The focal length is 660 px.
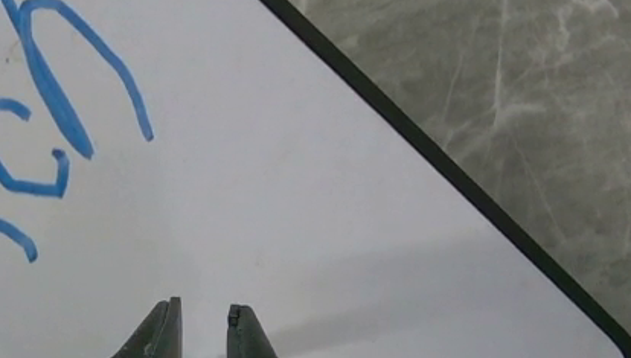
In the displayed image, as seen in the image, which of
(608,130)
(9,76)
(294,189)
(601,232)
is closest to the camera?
(9,76)

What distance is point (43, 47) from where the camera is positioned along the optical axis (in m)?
0.179

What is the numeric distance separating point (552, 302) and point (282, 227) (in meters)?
0.095

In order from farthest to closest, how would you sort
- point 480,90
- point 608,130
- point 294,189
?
point 480,90 → point 608,130 → point 294,189

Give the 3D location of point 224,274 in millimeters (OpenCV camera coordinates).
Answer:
(-27, 28, 192)

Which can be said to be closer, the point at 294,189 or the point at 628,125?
the point at 294,189

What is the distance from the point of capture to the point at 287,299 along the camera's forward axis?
0.197 meters

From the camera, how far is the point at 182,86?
19.0 cm

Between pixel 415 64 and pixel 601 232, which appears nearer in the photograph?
pixel 601 232

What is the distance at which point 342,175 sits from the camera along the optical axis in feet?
0.668

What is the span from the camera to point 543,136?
0.322 metres

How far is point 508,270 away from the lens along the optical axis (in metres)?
0.220

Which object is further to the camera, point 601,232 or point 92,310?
point 601,232

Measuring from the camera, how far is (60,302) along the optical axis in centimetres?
17.8

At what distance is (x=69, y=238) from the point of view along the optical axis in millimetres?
179

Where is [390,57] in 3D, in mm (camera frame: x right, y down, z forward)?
(39, -64, 367)

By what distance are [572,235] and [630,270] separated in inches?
1.02

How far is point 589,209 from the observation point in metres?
0.300

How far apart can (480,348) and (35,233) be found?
142mm

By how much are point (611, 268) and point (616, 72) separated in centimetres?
9.7

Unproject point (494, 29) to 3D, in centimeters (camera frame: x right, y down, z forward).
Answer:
(8.9, -7.5, 35.7)

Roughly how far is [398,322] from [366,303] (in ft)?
0.040

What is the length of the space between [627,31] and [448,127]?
9.1 centimetres
